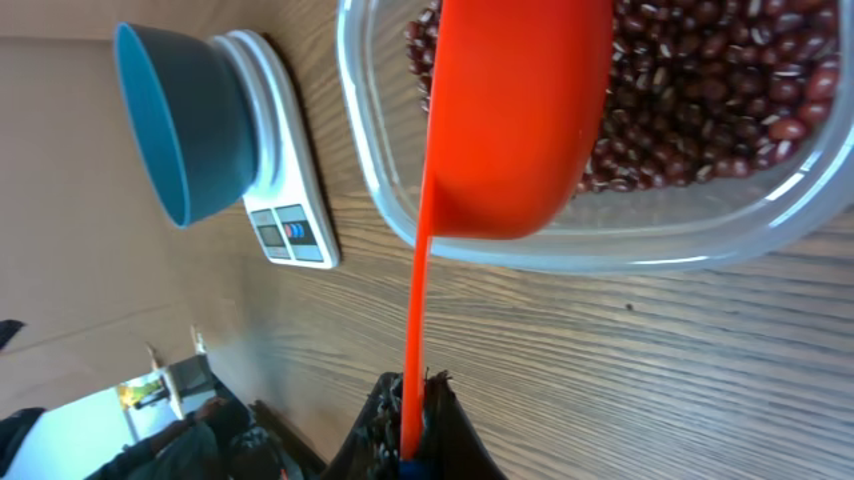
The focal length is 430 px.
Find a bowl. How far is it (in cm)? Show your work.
Location: (184, 102)
Edges: (160, 30), (220, 210)
Size in the image = √((220 − 160)² + (210 − 30)²) = 190 px
True size ≈ 13.9 cm
Distance = focal length × true size / size in the image = 430 × 13.9 / 190 = 31.5 cm
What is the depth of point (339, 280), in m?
0.406
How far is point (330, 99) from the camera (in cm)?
33.2
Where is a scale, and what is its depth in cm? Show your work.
Location: (283, 199)
Edges: (237, 31), (302, 265)
Size in the image = √((302 − 237)² + (265 − 31)²) = 243 px
True size ≈ 21.2 cm
Distance = focal length × true size / size in the image = 430 × 21.2 / 243 = 37.5 cm
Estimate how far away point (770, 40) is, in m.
0.113
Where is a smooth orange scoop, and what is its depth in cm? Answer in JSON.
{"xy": [523, 52], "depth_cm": 8.5}
